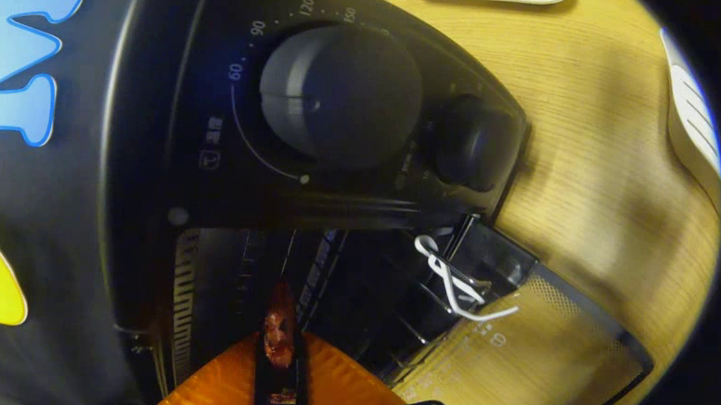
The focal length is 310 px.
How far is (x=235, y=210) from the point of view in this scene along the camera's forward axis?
64 millimetres

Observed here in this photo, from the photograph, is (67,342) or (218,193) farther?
(67,342)

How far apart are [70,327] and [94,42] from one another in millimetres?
565

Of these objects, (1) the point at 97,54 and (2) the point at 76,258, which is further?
(2) the point at 76,258

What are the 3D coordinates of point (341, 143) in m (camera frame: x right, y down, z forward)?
(-0.003, -0.014, 0.060)

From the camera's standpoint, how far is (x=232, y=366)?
0.092 metres

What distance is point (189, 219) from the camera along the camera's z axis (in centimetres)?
5.9

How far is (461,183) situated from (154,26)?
0.104 metres

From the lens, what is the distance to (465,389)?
0.528ft

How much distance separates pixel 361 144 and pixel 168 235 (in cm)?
5.1

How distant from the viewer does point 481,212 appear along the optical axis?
149mm

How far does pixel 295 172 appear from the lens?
0.224ft

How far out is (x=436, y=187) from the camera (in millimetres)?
109

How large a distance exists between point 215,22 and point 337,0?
0.031 meters

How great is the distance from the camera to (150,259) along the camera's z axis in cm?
5.7

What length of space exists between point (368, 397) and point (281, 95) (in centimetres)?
10.2

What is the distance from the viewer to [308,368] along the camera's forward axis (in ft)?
0.317

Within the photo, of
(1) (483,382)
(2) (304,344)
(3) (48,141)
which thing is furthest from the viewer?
(3) (48,141)

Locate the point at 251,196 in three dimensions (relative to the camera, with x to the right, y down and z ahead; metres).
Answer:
(-0.025, -0.002, 0.064)

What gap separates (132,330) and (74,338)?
573mm

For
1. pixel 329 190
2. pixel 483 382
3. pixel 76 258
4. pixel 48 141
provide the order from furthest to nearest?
pixel 76 258 > pixel 48 141 > pixel 483 382 > pixel 329 190

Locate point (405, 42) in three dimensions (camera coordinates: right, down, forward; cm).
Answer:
(1.6, -5.1, 7.4)
